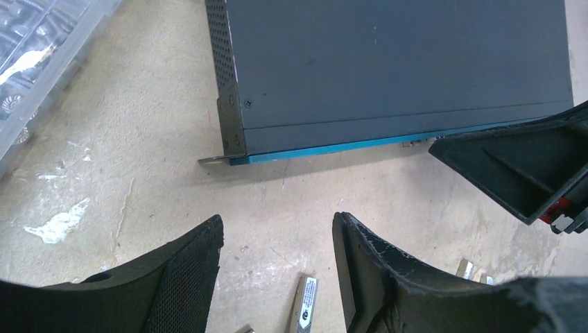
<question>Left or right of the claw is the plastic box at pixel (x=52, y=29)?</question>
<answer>Pretty sure it's left.</answer>
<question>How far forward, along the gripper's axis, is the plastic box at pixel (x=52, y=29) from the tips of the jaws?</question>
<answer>Estimated 81 mm.</answer>
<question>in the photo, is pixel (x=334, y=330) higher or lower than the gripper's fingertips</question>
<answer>Pixel (x=334, y=330) is lower in the photo.</answer>
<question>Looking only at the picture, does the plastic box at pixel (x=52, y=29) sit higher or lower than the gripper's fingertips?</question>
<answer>The plastic box at pixel (x=52, y=29) is higher in the picture.</answer>
